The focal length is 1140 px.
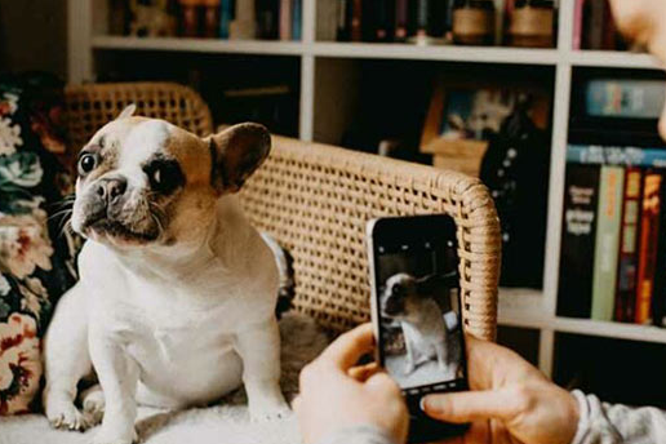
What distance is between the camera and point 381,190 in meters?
1.38

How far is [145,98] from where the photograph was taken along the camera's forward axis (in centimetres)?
164

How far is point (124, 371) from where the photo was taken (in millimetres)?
1245

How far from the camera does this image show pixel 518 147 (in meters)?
1.78

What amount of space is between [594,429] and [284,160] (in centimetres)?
81

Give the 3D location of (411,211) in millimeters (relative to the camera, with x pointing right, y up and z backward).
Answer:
(92, 13, -1344)

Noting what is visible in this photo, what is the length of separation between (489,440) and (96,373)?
0.63m

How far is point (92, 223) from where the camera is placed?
45.2 inches

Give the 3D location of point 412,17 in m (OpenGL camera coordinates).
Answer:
(0.13, 0.33, -1.84)

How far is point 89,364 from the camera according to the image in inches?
52.8

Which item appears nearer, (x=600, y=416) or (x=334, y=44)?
(x=600, y=416)

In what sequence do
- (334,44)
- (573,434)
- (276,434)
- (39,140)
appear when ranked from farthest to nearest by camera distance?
(334,44) > (39,140) > (276,434) > (573,434)

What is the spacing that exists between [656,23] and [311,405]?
0.31 metres

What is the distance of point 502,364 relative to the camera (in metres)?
0.90

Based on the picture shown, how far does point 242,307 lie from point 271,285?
5 centimetres

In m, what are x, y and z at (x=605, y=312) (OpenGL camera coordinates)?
(0.41, -0.14, -1.71)

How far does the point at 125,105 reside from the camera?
1616 millimetres

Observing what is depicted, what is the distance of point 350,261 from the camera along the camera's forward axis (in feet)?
4.76

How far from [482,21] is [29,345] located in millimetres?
852

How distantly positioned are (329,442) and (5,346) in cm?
76

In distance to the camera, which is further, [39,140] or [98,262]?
[39,140]

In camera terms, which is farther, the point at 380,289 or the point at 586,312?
the point at 586,312

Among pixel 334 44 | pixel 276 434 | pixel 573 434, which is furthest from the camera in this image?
pixel 334 44
